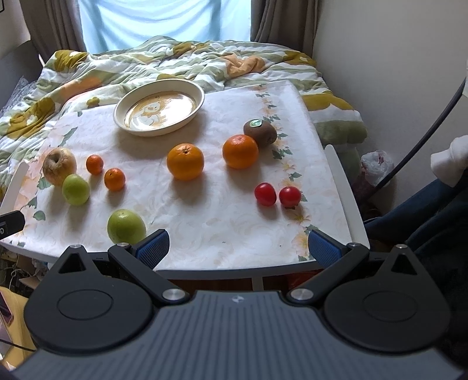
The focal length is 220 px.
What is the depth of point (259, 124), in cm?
35.0
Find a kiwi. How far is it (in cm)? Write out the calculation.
Location: (259, 132)
Edges: (248, 121), (273, 142)
Size in the image = √((273 − 248)² + (142 − 121)²) = 33 px
Actual size ≈ 5.5 cm
Distance = focal length × actual size ÷ size in the image = 220 × 5.5 ÷ 33 = 36.7 cm
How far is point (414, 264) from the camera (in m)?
0.061
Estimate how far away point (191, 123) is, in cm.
40.6
